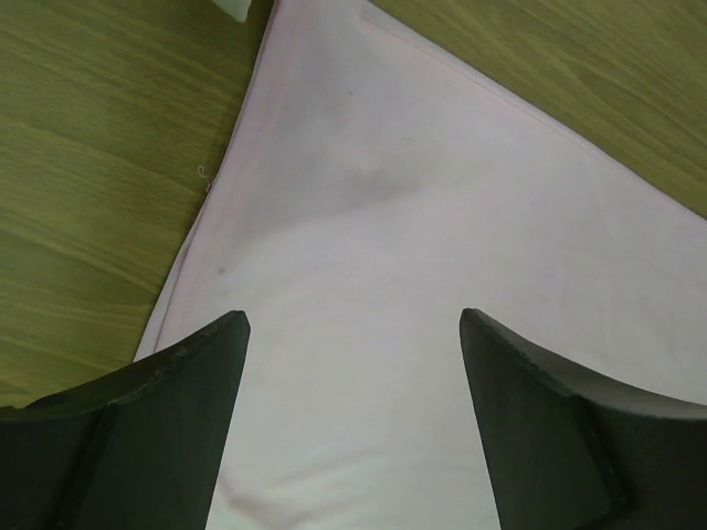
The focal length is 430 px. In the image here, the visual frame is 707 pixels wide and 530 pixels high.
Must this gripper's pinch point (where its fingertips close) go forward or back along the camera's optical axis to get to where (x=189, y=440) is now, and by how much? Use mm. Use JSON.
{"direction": "back", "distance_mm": 51}

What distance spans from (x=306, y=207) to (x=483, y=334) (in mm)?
139

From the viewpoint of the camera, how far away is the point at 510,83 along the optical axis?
0.793 ft

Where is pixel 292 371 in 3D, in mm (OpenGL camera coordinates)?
(-41, -69, -268)

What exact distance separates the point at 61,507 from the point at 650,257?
1.147 feet

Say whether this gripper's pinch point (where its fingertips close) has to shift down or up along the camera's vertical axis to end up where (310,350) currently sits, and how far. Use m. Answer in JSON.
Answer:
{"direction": "down", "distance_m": 0.038}

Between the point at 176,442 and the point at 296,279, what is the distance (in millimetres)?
162

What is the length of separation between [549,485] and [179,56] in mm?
218

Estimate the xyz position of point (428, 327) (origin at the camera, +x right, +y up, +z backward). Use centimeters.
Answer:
(4.5, -4.3, -28.1)

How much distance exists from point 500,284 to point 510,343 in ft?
0.603

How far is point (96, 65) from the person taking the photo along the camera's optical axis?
0.195 meters

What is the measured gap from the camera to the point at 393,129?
235mm

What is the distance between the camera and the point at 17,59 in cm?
18.8

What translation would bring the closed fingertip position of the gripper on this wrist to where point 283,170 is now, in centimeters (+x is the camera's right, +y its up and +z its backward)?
(-3.7, 6.5, -7.9)

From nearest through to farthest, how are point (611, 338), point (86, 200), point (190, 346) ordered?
1. point (190, 346)
2. point (86, 200)
3. point (611, 338)

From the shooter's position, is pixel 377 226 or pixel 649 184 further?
pixel 649 184

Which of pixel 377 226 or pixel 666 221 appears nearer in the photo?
pixel 377 226

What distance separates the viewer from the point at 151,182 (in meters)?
0.216

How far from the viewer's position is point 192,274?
9.23 inches

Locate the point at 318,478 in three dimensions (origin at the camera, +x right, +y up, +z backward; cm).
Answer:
(-2.8, -15.3, -30.0)

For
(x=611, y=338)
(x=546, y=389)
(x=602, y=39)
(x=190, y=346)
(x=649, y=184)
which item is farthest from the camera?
(x=611, y=338)

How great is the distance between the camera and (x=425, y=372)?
0.292 m

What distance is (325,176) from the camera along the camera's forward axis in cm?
23.5

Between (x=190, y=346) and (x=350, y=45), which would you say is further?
(x=350, y=45)

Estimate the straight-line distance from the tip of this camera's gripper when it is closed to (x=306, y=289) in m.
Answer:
0.108

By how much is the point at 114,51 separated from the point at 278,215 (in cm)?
10.5

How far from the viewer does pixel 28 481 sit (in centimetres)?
5.5
